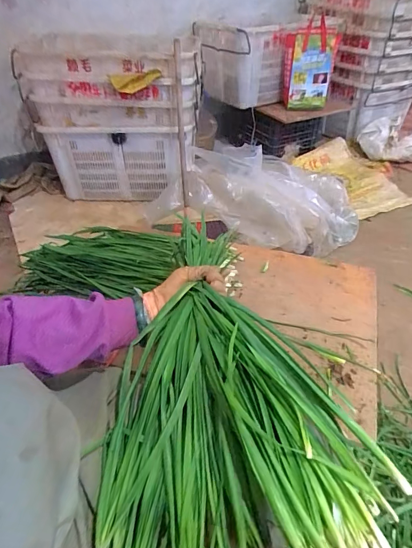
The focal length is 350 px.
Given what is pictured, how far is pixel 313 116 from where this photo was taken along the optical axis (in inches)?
69.24

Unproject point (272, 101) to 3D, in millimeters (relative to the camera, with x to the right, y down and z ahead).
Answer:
(330, -863, 1762)

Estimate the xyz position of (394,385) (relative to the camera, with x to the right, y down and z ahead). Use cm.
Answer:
(49.4, 29.2, 91.7)

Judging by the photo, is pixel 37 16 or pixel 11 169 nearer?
pixel 37 16

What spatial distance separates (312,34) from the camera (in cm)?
151.8

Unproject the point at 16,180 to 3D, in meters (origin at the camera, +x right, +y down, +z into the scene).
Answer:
(-0.872, -0.430, 1.625)

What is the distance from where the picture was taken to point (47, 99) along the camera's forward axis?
4.250 feet

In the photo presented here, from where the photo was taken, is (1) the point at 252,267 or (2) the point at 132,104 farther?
(2) the point at 132,104

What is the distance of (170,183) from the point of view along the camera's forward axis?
5.064 ft

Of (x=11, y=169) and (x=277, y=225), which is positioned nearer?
(x=277, y=225)

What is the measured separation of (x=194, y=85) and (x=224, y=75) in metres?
0.514

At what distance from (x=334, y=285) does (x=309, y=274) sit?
0.191 feet

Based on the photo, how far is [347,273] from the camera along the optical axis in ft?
2.456

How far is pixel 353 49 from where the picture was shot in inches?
69.25

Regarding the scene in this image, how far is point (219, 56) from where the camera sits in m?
1.615

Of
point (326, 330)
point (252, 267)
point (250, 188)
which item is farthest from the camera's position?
point (250, 188)

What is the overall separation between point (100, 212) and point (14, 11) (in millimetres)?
842

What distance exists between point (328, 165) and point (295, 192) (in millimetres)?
713

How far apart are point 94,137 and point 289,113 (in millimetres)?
941

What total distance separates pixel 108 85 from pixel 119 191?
0.443 m

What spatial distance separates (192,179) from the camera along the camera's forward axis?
1285 millimetres

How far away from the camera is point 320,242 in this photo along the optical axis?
1.259 metres

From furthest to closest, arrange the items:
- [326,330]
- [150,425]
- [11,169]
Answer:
[11,169]
[326,330]
[150,425]
